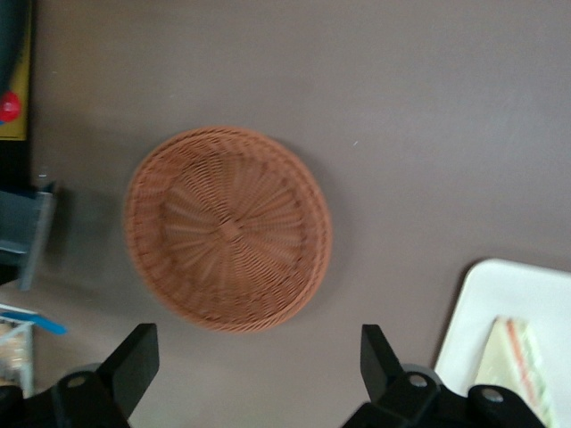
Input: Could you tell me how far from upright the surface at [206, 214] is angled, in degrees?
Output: 89
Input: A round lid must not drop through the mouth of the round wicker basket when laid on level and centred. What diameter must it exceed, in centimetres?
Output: 27.2
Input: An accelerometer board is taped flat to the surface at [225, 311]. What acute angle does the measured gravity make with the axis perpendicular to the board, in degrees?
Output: 50
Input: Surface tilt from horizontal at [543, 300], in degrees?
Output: 1
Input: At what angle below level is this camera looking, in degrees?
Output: 74
